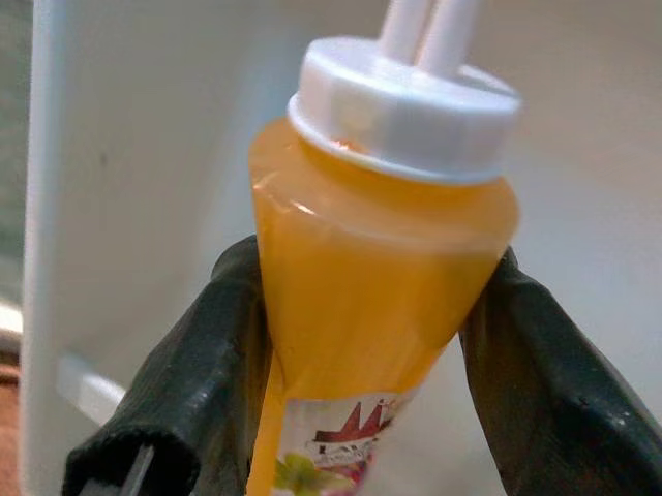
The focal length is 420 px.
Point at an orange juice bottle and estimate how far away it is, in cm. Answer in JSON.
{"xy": [387, 206], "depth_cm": 6.1}
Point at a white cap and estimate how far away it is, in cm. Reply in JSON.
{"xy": [391, 103], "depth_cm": 5.5}
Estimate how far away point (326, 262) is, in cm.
6.2
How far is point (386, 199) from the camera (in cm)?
6.1
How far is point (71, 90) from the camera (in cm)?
11.9
